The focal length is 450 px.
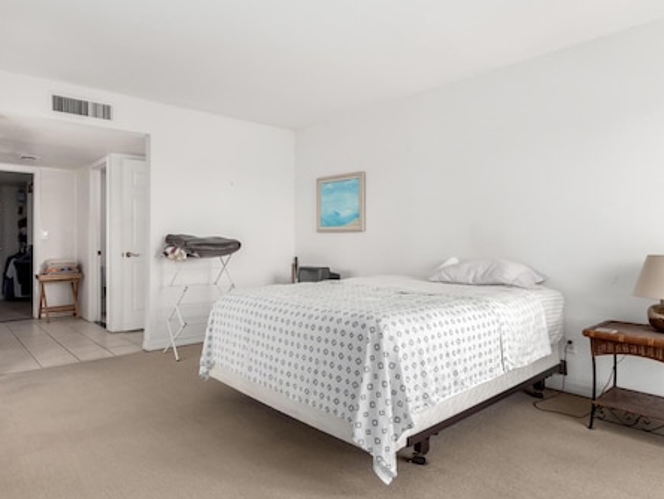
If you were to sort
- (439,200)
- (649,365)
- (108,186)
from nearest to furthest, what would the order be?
(649,365), (439,200), (108,186)

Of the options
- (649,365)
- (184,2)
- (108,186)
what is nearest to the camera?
(184,2)

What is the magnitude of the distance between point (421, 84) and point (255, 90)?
1.64 metres

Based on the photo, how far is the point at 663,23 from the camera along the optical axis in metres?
3.23

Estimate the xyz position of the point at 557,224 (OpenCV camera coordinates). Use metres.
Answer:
(1.79, -0.20, 3.74)

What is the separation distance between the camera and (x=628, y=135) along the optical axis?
133 inches

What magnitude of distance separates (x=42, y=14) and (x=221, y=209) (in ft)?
9.21

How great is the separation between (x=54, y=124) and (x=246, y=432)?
350cm

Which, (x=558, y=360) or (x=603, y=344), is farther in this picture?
(x=558, y=360)

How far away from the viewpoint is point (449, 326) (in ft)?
8.23

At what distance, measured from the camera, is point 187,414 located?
300cm

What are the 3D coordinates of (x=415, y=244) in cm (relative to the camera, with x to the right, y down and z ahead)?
(84, -6, 467)

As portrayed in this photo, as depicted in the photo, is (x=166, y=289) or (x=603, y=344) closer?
(x=603, y=344)

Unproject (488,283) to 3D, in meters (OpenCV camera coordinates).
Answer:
(1.24, 0.26, 3.70)

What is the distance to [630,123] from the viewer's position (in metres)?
3.38

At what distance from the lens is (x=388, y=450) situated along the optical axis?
2.07 meters

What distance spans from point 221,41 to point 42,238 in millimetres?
4804

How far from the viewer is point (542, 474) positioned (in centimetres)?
240

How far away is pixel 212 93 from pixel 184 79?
437 mm

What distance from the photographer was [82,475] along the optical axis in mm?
2175

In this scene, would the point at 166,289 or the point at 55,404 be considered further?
the point at 166,289

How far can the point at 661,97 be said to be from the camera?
325cm

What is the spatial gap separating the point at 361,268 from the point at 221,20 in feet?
10.1
